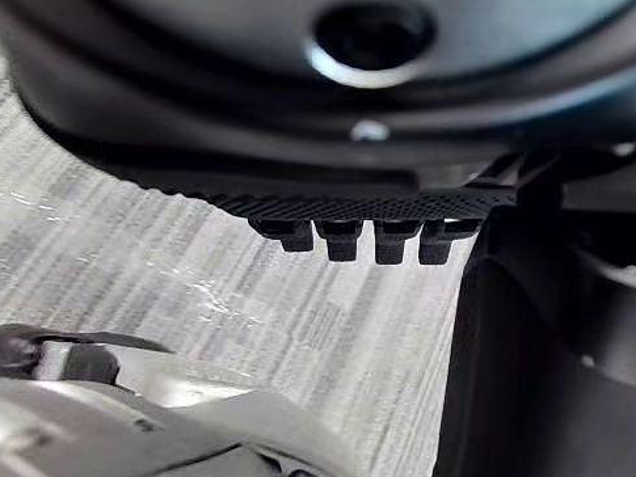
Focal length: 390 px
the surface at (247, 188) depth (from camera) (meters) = 0.07
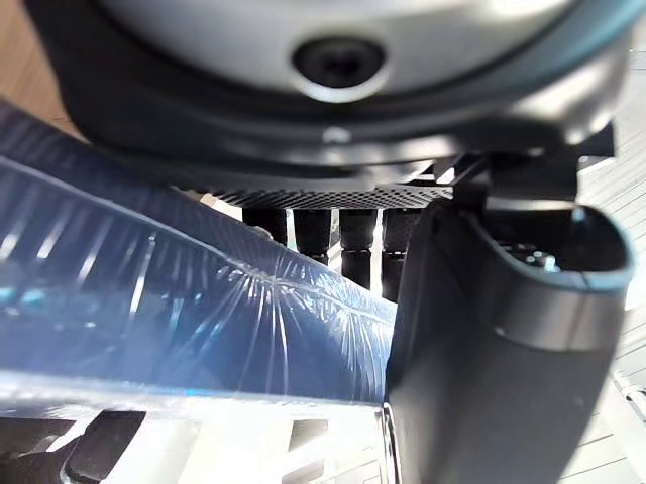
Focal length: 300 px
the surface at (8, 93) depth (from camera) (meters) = 0.53
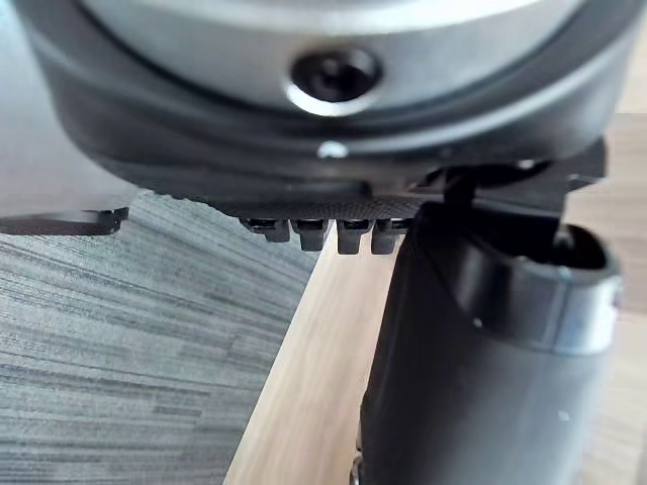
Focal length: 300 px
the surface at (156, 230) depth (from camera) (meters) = 0.49
